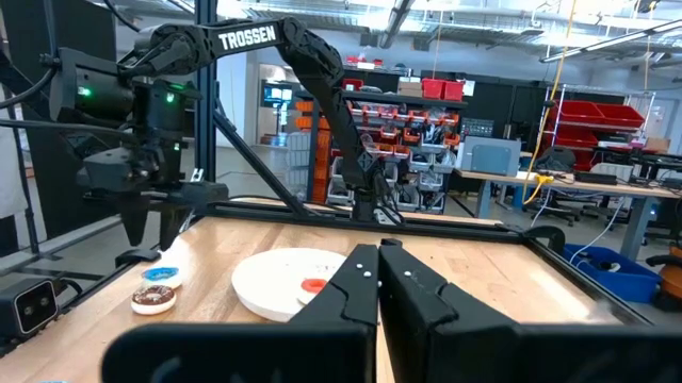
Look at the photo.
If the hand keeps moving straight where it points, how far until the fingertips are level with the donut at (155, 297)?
25.2 centimeters along the approach axis.
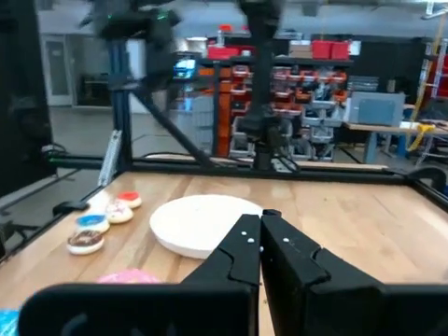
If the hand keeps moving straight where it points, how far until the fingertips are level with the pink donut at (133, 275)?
18.1 centimeters along the approach axis.
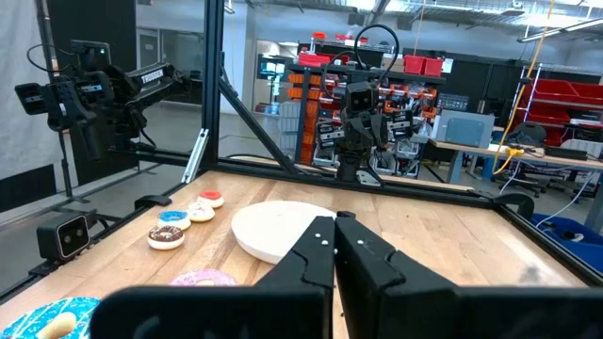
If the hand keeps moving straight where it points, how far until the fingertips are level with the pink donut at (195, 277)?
17.8 centimeters along the approach axis.
